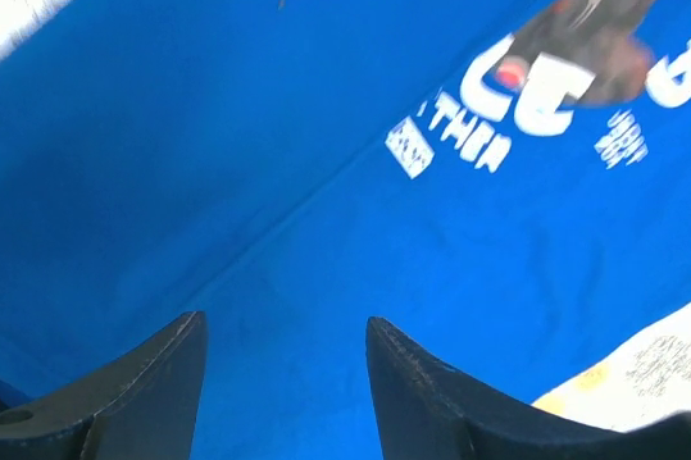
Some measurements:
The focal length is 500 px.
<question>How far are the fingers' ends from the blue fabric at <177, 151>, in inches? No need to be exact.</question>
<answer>Around 4 inches.</answer>
